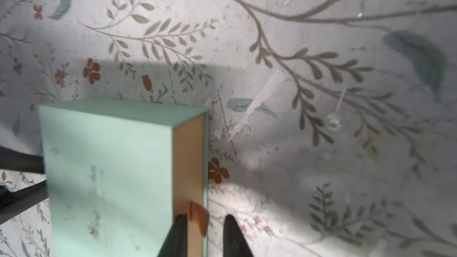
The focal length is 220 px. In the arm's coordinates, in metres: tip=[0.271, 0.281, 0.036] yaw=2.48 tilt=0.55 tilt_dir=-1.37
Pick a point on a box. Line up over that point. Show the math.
Box: at (110, 185)
Where the gripper would land: (229, 198)
Gap right in the picture ≈ -0.046 m
Gap up in the picture ≈ 0.014 m
Picture right, in the arm's axes = (cos(yaw), sin(yaw)) = (cos(2.48), sin(2.48)) = (-0.789, 0.614)
Picture up, in the arm's axes = (-sin(yaw), cos(yaw)) = (-0.614, -0.789)
Move = gap right * picture right + gap up * picture up = -0.046 * (-0.789, 0.614) + 0.014 * (-0.614, -0.789) = (0.028, -0.039) m
Goal = tip + move = (0.271, 0.281) + (0.028, -0.039) = (0.299, 0.242) m
Distance to move = sqrt(0.028^2 + (-0.039)^2) = 0.048 m
Lined up before the move (within 0.02 m)? 0.048 >= 0.02, so no
